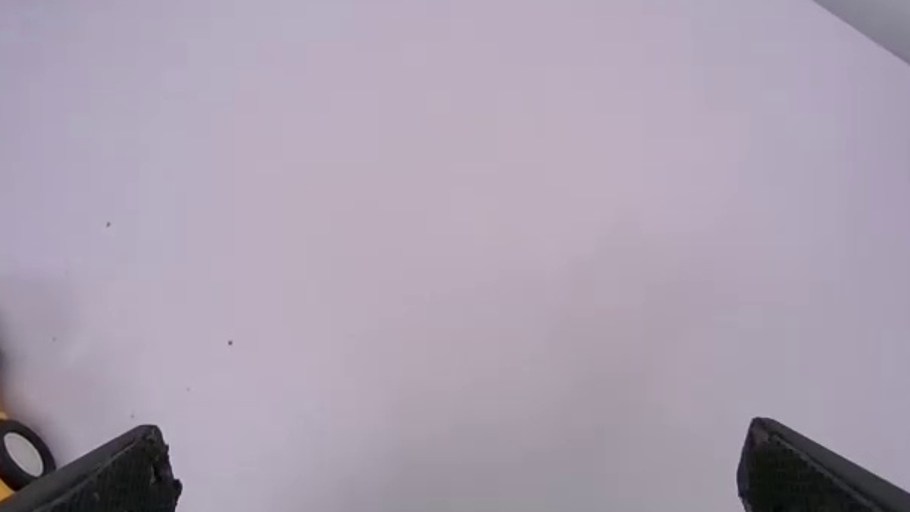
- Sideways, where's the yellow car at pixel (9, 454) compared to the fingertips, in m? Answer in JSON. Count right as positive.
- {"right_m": -0.136}
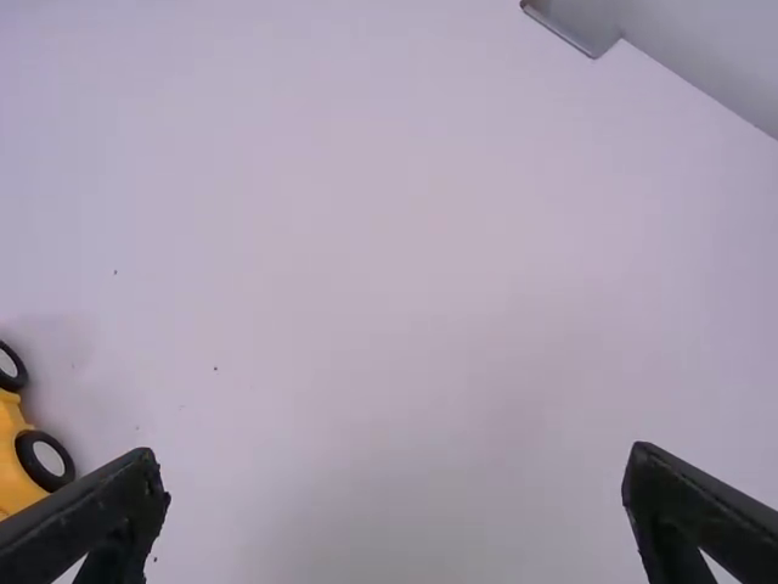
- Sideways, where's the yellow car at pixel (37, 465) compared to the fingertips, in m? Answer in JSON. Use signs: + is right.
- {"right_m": -0.132}
